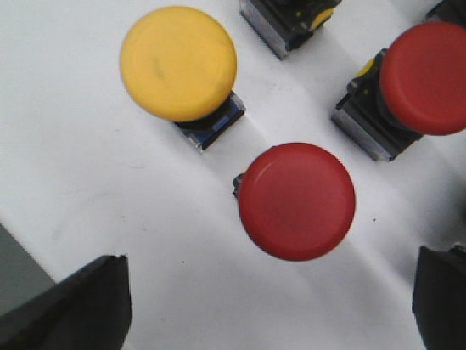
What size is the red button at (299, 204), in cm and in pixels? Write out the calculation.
True size ≈ 3.8 cm
Opposite edges: (255, 160), (338, 243)
Apparent size = √((338 - 255)² + (243 - 160)²) = 117 px
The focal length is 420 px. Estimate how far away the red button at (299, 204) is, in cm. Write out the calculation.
Distance from the camera = focal length · true size / apparent size = 420 · 3.8 / 117 = 13.6 cm
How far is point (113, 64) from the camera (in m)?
0.206
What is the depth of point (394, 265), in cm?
21.1
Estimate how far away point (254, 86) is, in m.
0.211
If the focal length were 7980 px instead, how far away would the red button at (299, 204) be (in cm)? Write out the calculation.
Distance from the camera = focal length · true size / apparent size = 7980 · 3.8 / 117 = 259.2 cm
